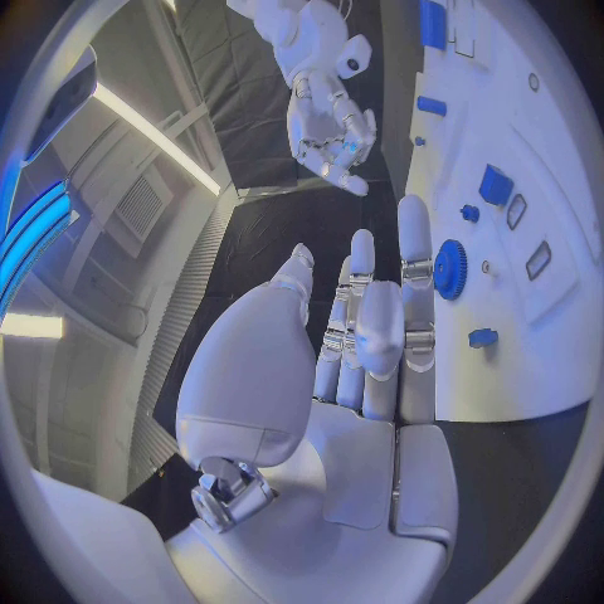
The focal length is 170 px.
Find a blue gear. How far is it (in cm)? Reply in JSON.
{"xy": [452, 261], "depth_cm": 15.3}
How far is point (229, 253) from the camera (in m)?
1.167
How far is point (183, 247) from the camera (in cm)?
156.9
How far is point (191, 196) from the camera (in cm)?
185.7
